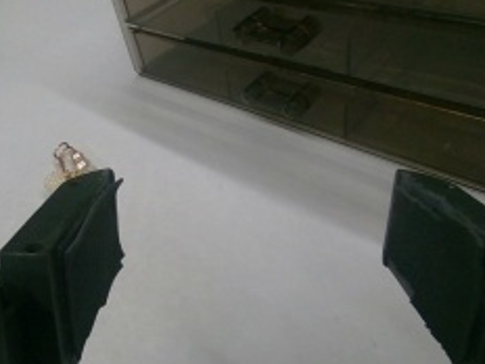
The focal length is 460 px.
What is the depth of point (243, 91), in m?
0.24
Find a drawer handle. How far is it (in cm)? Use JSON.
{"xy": [268, 28], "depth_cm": 20.7}
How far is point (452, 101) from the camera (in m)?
0.17
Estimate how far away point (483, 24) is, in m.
0.15
